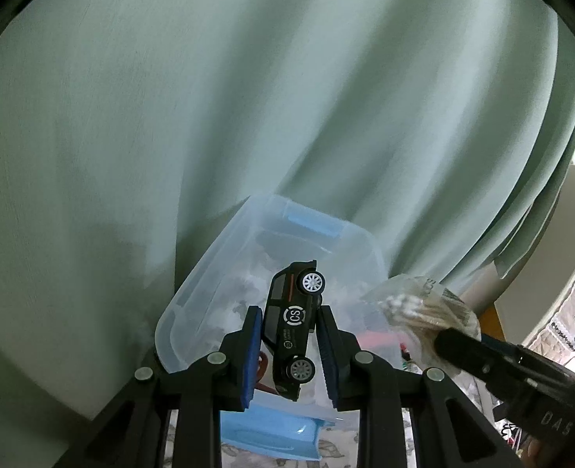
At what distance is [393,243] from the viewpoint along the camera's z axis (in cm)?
45.9

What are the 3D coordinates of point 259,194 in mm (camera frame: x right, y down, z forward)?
(-43, -61, 367)

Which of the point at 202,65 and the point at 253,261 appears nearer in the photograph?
the point at 202,65

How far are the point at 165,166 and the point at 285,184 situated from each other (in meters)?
0.211

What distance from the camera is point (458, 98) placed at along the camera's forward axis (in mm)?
270

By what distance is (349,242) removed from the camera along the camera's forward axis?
387 mm

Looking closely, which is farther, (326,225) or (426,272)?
(426,272)

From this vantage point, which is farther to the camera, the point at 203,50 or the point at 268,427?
the point at 203,50

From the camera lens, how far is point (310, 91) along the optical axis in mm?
295

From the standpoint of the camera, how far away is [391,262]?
48.7cm

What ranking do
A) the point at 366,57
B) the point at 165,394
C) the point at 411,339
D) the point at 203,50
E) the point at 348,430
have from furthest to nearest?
the point at 366,57 > the point at 348,430 > the point at 203,50 > the point at 411,339 > the point at 165,394

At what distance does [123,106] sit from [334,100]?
0.297 meters

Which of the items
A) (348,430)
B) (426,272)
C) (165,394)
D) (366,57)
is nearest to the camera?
(165,394)

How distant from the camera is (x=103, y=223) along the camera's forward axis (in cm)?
18.6

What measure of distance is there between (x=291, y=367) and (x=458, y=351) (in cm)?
9.5

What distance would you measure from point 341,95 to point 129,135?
0.302 m

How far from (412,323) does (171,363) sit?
0.155 m

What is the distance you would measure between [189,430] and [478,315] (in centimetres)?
73.5

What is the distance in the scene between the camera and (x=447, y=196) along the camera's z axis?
1.249 ft

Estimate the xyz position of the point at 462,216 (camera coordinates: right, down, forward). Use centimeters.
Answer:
(31.8, -3.7, 35.5)

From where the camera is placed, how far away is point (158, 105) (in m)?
0.182

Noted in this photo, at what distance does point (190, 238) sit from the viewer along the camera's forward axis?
1.237 ft

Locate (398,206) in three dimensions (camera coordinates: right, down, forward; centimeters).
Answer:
(19.4, -5.0, 39.0)
